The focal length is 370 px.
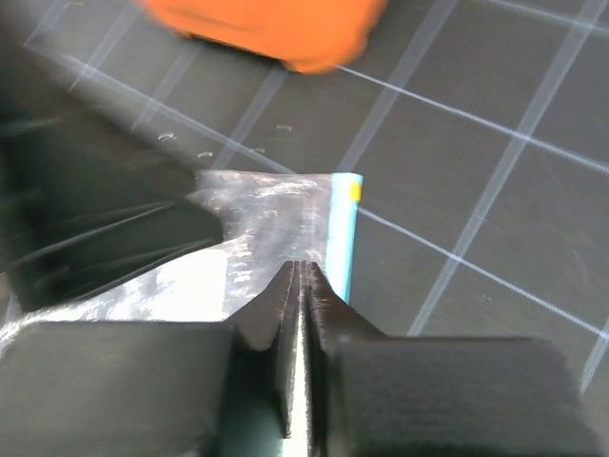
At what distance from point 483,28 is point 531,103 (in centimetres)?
7.8

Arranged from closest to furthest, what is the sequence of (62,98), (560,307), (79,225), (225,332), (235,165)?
(225,332), (79,225), (62,98), (560,307), (235,165)

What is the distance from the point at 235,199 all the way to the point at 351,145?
4.27 inches

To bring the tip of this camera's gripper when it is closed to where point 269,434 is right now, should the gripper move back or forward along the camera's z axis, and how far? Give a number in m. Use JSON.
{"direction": "back", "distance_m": 0.082}

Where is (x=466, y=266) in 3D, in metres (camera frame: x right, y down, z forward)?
(0.115, 0.027, 0.265)

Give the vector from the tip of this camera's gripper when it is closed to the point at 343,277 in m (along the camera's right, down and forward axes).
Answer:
(0.032, 0.020, 0.135)

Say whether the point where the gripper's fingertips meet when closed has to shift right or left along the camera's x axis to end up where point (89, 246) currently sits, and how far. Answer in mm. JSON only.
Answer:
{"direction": "left", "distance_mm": 81}

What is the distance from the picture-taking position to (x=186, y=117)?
0.355m

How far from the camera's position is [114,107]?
38.0 centimetres

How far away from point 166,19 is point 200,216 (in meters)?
0.258

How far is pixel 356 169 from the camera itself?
0.302 metres

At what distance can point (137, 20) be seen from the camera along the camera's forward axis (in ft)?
1.319

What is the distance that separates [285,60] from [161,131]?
13.8 cm

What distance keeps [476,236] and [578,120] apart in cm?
11.4

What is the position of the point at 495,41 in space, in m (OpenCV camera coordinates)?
(0.154, -0.152, 0.300)

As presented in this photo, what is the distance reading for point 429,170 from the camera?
288 millimetres

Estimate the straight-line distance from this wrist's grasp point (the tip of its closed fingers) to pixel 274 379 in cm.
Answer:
10.2

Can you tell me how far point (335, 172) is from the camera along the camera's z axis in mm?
306

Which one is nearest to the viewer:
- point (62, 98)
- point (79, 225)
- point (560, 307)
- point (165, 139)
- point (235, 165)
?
point (79, 225)

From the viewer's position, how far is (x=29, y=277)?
0.134m

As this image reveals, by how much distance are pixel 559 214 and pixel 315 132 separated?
7.65 inches

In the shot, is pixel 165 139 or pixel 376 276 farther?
pixel 165 139

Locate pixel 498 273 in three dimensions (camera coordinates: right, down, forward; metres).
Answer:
(0.135, 0.032, 0.259)

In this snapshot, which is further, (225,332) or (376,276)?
(376,276)

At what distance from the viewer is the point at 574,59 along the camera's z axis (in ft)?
0.924

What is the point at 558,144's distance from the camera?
27.0 cm
